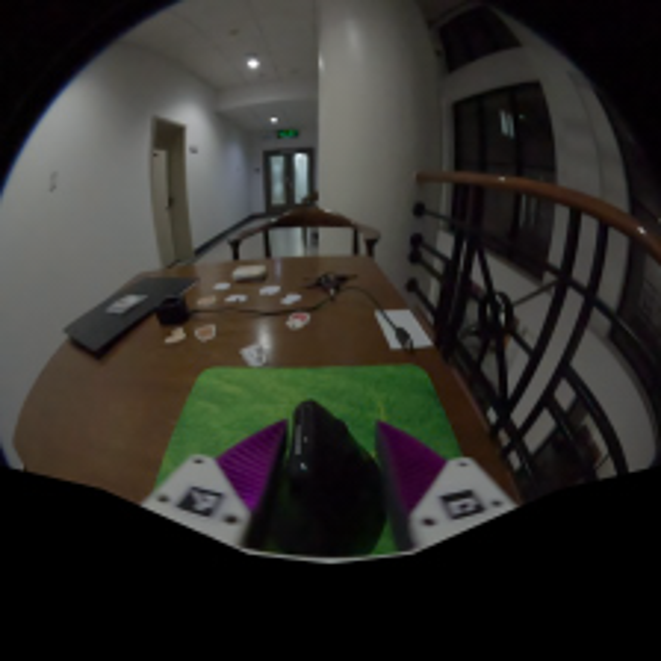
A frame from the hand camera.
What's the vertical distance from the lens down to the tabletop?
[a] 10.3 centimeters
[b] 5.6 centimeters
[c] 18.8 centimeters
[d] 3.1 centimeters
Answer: [c]
